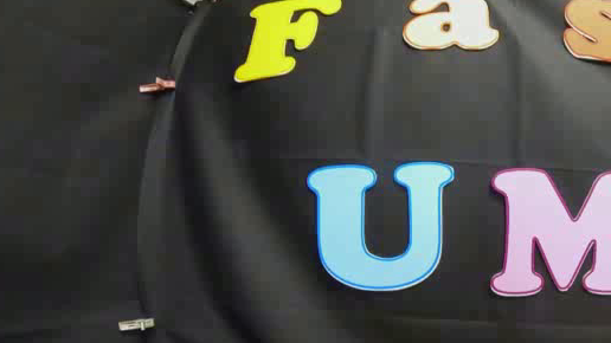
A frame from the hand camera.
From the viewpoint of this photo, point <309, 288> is 828 millimeters away.
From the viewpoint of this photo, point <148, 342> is 897 millimeters away.
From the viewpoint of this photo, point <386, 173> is 841 millimeters away.
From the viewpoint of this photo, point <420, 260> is 754 millimeters away.
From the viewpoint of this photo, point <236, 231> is 935 millimeters away.
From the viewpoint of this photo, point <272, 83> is 1037 millimeters away.
